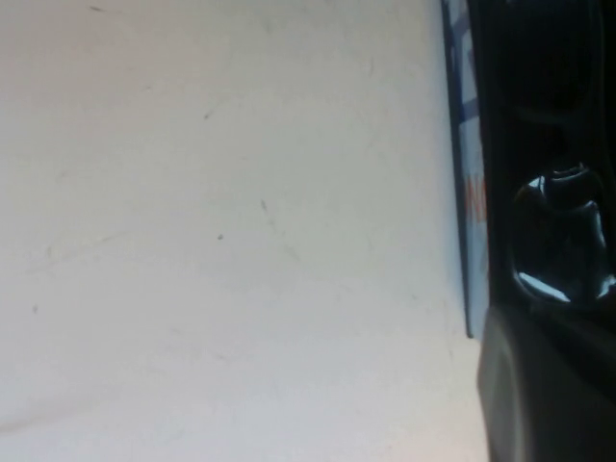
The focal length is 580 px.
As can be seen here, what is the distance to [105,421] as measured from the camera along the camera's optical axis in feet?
0.876

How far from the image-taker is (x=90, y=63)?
0.254 meters

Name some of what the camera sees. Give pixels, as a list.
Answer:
- lens (564, 261)

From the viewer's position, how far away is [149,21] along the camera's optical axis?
25.1cm

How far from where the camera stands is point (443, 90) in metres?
0.247

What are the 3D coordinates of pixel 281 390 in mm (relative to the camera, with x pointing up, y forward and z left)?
(-65, 260, 11)

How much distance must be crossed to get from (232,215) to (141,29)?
0.088 m

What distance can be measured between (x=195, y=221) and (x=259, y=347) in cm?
6.3

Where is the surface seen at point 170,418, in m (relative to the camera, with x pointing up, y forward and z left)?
(-0.079, 0.265, 0.061)

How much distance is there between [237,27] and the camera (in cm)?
25.0

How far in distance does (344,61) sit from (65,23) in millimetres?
121

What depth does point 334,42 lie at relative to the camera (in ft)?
0.818

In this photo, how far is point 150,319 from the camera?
0.262m

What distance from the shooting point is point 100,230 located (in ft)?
0.853

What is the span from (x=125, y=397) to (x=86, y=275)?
0.058m
